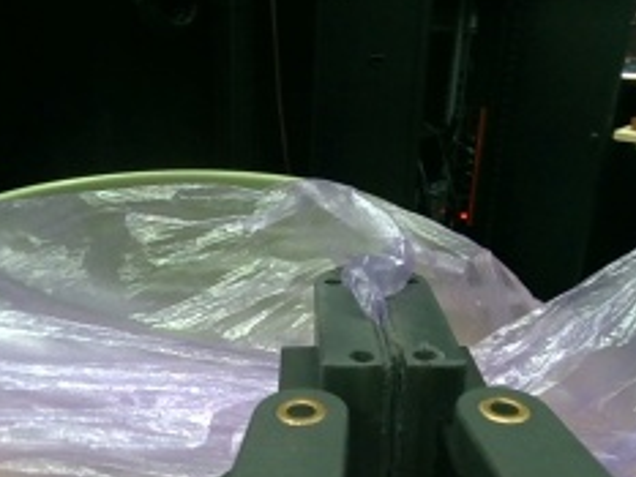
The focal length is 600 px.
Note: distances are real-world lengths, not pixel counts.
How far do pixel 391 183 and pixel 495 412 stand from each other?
167.0 cm

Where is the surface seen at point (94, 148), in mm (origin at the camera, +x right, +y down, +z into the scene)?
(-551, -220, 1469)

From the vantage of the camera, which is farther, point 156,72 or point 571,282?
point 571,282

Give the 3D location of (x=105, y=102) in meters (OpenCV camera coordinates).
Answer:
(-0.519, -0.331, 1.460)

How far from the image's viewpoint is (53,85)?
1372 millimetres

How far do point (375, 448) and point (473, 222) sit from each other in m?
2.139

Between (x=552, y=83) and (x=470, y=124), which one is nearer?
(x=552, y=83)

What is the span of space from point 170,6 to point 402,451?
1.597m

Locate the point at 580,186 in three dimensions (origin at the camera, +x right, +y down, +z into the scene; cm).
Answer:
(73.5, -14.4, 167.2)

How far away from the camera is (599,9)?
159.3 centimetres

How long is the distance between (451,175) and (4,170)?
4.653 feet

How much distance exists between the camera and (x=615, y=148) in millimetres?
1626

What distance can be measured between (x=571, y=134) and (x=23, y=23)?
142.2 centimetres

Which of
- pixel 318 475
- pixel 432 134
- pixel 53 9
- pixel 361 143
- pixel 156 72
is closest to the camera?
pixel 318 475

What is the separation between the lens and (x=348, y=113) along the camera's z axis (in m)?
1.740

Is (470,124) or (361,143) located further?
(470,124)

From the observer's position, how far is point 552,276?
5.973 ft

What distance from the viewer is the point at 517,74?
75.32 inches

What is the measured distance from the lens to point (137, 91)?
1507 mm

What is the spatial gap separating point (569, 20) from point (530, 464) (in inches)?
73.97

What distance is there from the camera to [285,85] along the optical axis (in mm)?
1666

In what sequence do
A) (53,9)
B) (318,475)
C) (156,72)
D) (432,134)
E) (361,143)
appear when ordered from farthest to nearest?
(432,134), (361,143), (156,72), (53,9), (318,475)

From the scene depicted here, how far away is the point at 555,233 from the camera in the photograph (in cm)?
179.0
